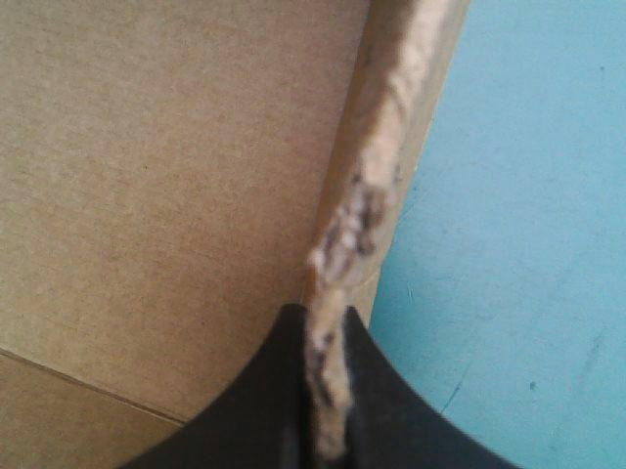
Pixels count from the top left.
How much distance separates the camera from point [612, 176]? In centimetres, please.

Along the camera's viewing axis, point [612, 176] is 24.6 centimetres out.

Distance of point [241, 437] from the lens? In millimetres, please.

The range from the camera to point [241, 437] is 66 millimetres.

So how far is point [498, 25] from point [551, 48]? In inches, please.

The Euclidean distance from point [498, 25] to point [551, 48] measures 1.2 inches.

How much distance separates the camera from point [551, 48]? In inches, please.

The distance from the camera to point [551, 48] is 10.1 inches.

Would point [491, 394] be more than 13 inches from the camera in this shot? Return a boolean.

false

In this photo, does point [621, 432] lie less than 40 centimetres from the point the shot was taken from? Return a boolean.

true

